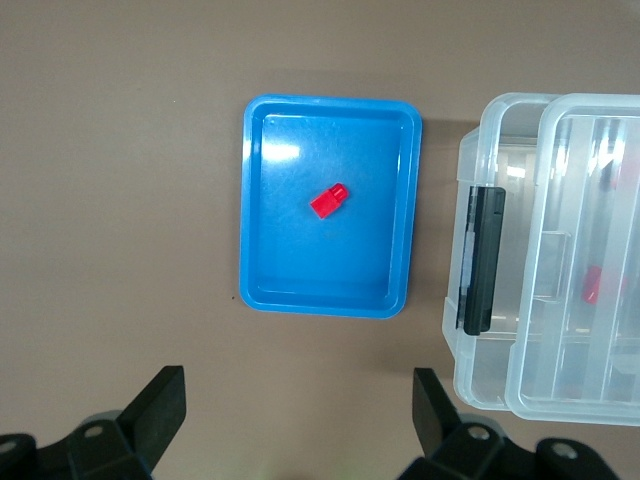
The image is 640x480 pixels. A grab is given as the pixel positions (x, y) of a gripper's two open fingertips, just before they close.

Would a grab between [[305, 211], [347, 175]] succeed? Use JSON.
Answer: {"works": true}

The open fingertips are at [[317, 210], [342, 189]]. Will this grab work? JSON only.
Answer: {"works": false, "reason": "too_narrow"}

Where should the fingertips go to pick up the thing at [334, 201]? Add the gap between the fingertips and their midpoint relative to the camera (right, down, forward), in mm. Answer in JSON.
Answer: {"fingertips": [[320, 187], [340, 213]], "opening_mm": 52, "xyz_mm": [11, -70, 616]}

